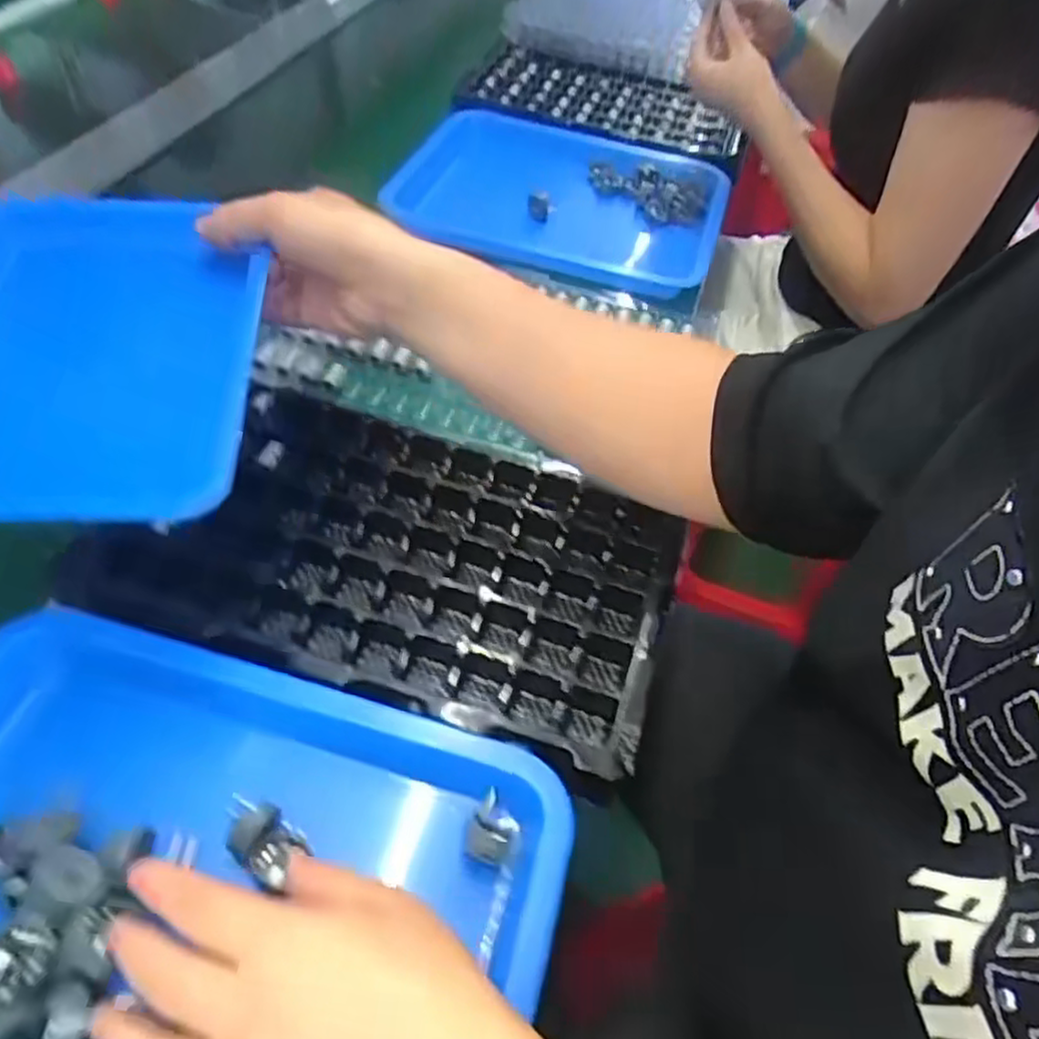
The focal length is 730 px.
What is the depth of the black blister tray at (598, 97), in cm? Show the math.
Endpoints: (468, 78), (743, 139)
Real size ≈ 36.5 cm
Size in pixels = √((743 − 468)² + (139 − 78)²) = 282 px
Distance = focal length × real size / size in pixels = 730 × 36.5 / 282 = 94.5 cm
